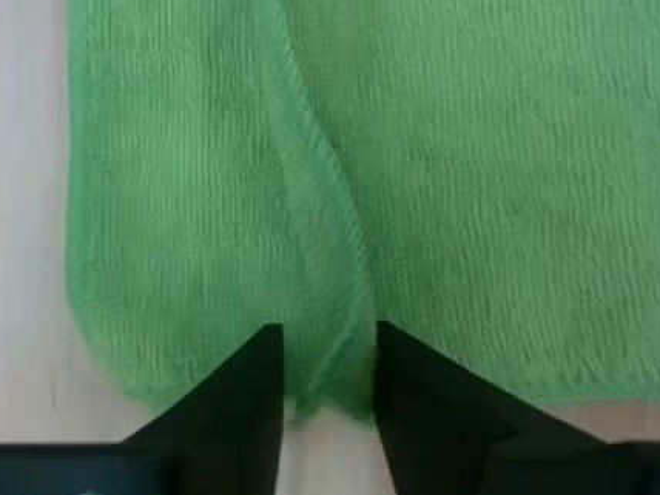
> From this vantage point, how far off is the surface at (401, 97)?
It's roughly 11.4cm from the lens.
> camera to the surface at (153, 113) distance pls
Depth: 11.6cm.
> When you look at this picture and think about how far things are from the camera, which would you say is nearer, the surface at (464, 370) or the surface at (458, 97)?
The surface at (464, 370).
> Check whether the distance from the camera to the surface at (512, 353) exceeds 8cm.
yes
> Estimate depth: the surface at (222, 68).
Somewhere near 11.5cm.
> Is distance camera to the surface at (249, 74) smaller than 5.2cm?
no
